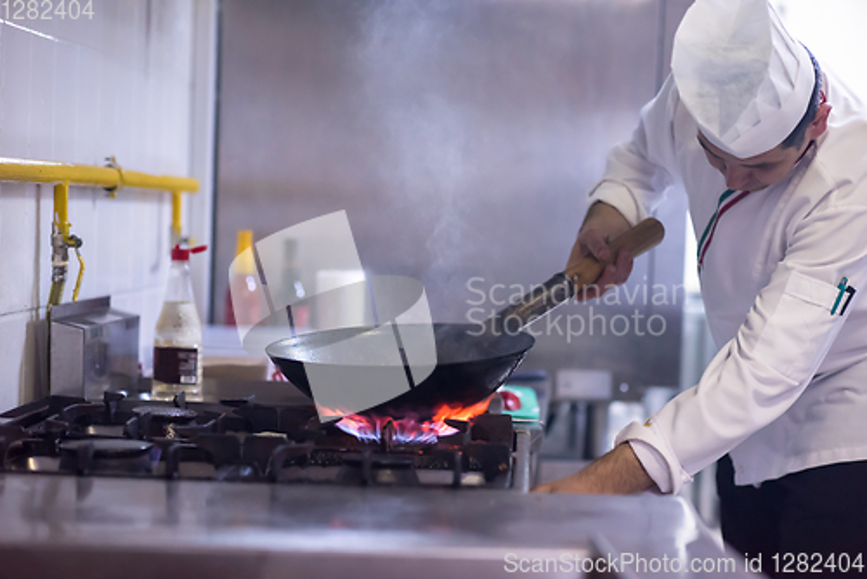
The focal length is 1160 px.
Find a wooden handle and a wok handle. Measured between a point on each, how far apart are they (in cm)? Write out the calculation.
Wooden handle: pixel (623, 241), depth ≈ 164.3 cm
Wok handle: pixel (573, 279), depth ≈ 160.5 cm
Gap in the image plane ≈ 9.3 cm
Depth gap = 164.3 − 160.5 = 3.8 cm
Straight-line distance = √(gap in the image plane² + depth gap²) = √(9.3² + 3.8²) = 10.0 cm
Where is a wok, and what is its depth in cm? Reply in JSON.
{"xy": [456, 344], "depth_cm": 158.5}
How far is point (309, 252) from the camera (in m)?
2.04
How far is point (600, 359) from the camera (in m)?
2.08
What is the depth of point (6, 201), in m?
1.41
